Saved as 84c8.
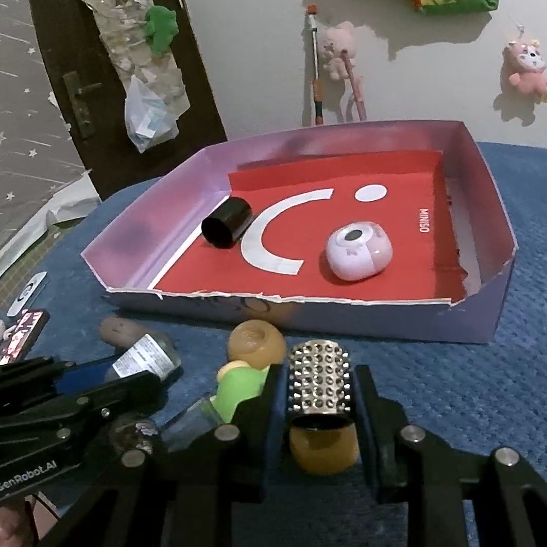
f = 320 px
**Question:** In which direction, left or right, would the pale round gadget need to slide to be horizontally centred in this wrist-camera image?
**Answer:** Left.

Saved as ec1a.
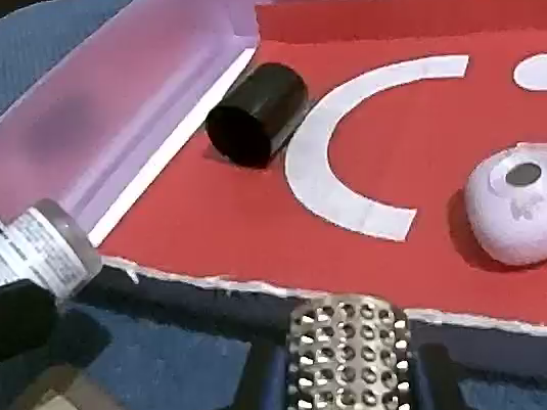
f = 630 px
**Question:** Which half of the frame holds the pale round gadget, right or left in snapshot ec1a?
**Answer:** Right.

